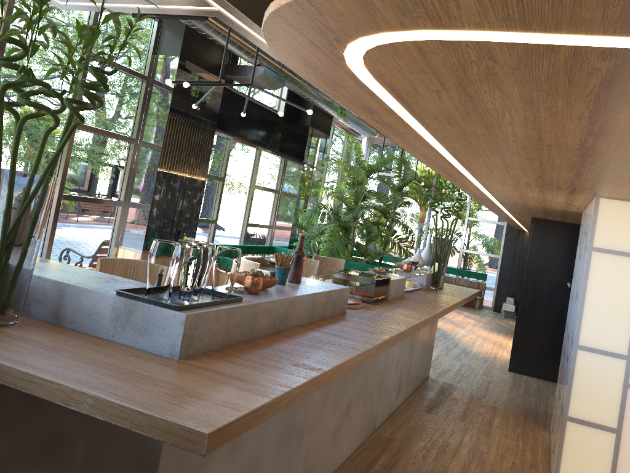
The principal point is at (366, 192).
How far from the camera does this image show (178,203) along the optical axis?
7.35m

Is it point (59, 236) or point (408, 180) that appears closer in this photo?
point (59, 236)

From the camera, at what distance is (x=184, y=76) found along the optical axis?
7.10 metres

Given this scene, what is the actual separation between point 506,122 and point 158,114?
19.6 feet

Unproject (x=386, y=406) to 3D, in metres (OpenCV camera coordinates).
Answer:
(0.16, 1.76, 4.50)

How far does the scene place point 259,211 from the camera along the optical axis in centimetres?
1026

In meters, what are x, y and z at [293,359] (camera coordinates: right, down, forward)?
(-0.27, 0.62, 2.02)

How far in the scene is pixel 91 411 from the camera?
139cm

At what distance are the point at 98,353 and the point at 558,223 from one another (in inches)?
249

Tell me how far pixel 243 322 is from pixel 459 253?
12.0 metres

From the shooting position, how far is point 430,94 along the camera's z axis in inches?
67.8

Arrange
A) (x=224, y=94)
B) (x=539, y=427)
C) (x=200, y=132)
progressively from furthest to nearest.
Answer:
(x=224, y=94), (x=200, y=132), (x=539, y=427)

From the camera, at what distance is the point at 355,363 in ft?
7.37

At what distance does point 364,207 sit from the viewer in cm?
1030

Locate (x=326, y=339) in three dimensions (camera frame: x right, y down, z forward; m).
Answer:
(-0.18, 0.66, 2.46)

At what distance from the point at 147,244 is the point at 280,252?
3808mm

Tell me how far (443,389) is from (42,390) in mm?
4866

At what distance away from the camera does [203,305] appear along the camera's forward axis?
6.38 feet

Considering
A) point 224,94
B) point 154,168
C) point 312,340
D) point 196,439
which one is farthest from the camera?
point 224,94

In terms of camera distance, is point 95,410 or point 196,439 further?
point 95,410

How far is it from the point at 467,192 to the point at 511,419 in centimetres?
218

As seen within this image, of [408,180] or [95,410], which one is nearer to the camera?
[95,410]

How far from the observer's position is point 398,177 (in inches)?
419
